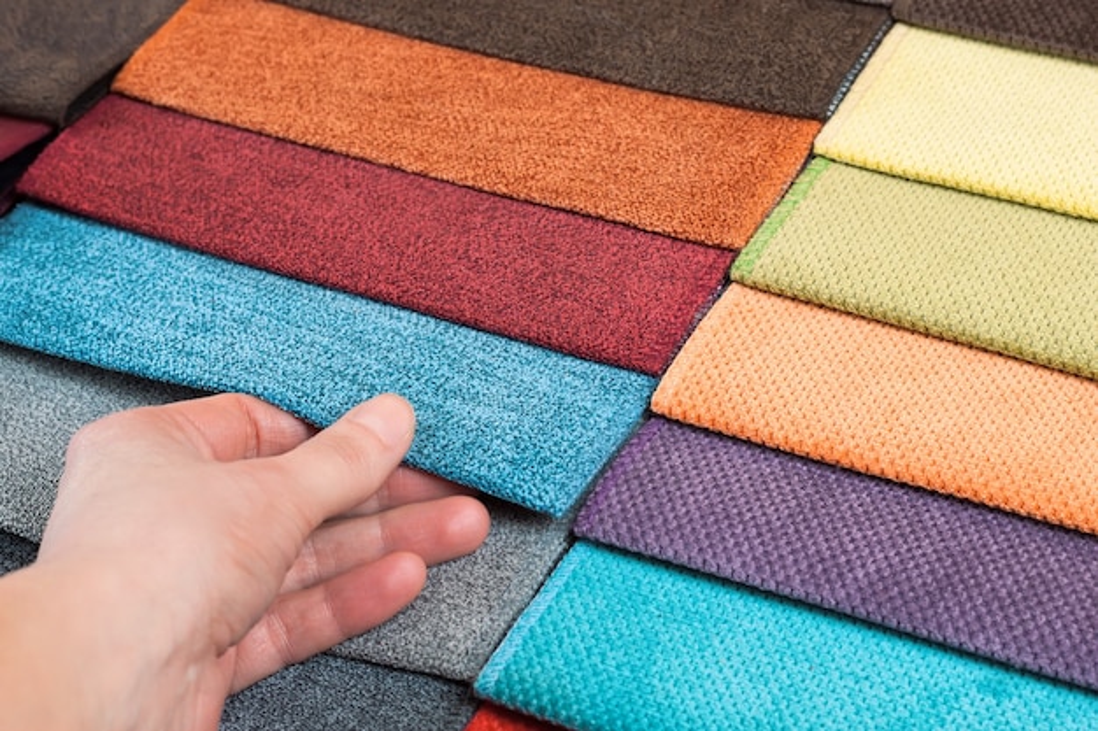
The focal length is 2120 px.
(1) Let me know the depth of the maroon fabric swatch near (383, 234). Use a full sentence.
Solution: In this image, the depth of the maroon fabric swatch near (383, 234) is roughly 62.8cm.
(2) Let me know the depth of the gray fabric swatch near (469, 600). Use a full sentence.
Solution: The estimated depth of the gray fabric swatch near (469, 600) from the camera is 55.7cm.
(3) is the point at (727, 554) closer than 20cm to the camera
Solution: No.
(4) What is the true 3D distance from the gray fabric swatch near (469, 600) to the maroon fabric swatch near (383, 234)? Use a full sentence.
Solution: The 3D distance between the gray fabric swatch near (469, 600) and the maroon fabric swatch near (383, 234) comes to 12.7cm.
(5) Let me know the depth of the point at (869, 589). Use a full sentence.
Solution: Looking through the camera, the point at (869, 589) is about 53.3cm away.
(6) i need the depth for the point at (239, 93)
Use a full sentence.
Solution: Along the camera's viewing axis, the point at (239, 93) is 68.3cm out.
